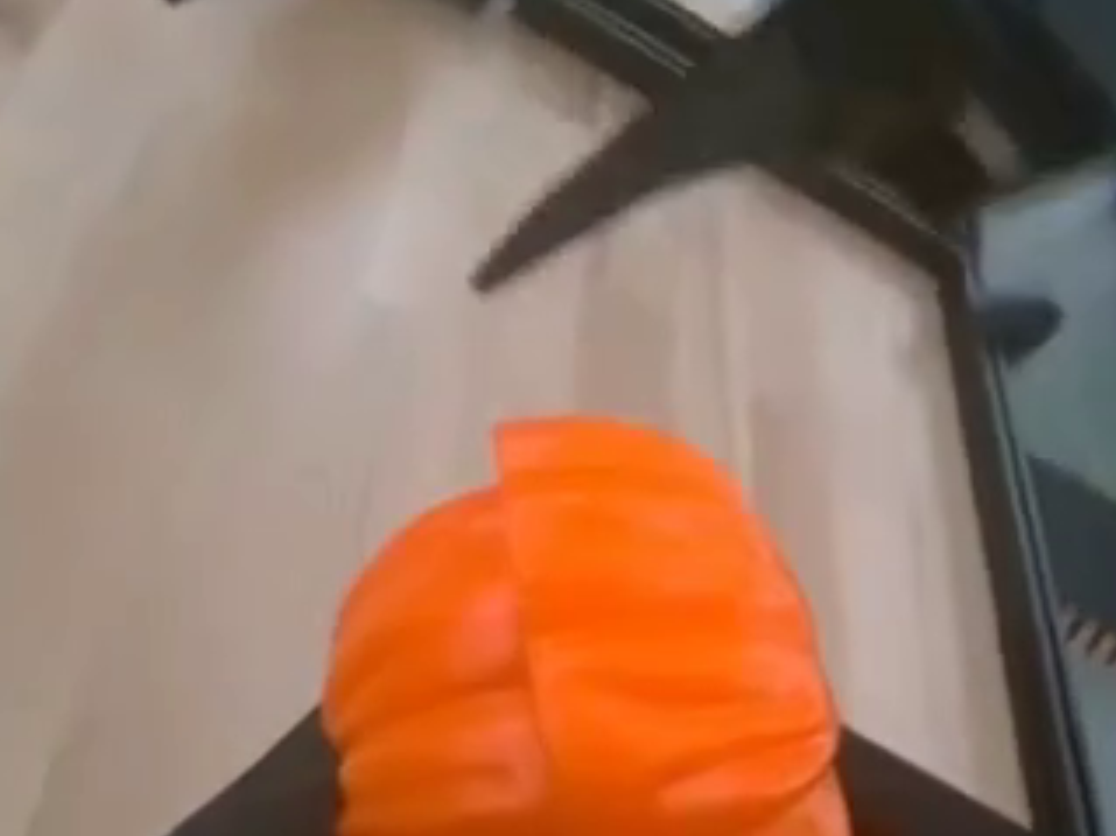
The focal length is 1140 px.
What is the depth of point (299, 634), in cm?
35.7
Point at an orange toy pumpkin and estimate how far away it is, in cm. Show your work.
Position in the image: (575, 704)
Opposite edges: (344, 814), (831, 757)
Span in pixels = √((831 − 344)² + (814 − 757)²) = 490 px
Real span ≈ 3.6 cm
Distance from the camera = focal length × real span / span in pixels = 1140 × 3.6 / 490 = 8.4 cm
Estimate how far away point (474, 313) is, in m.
0.463
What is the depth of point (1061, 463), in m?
2.471
